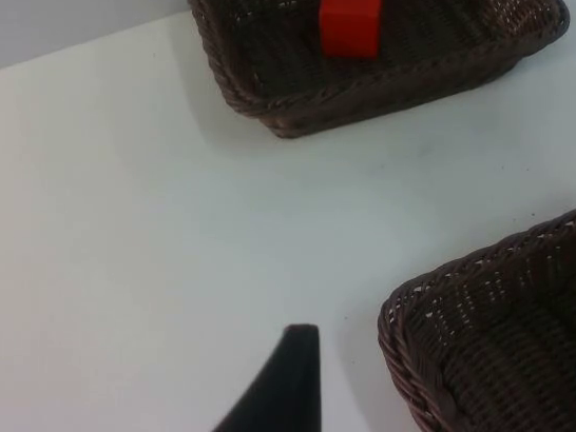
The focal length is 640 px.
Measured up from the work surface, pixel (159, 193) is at 0 cm.
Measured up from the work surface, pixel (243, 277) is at 0 cm.
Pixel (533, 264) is 5 cm above the work surface.
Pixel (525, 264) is 5 cm above the work surface.
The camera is 44 cm above the work surface.
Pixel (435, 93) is 2 cm above the work surface.
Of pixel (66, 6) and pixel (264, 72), pixel (264, 72) is lower.
